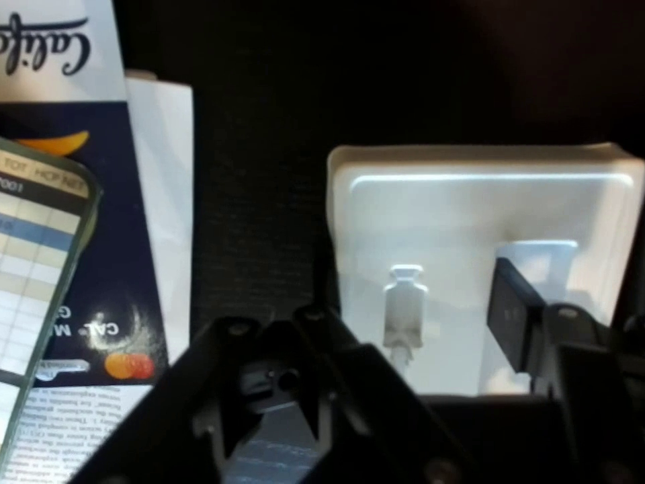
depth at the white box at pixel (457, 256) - 15.4 centimeters
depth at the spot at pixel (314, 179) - 15.7 centimeters
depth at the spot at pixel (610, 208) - 14.5 centimeters
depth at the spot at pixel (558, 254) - 15.3 centimeters
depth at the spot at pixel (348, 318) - 16.5 centimeters
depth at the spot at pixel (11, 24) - 13.7 centimeters
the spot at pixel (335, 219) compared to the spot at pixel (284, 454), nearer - The spot at pixel (335, 219)
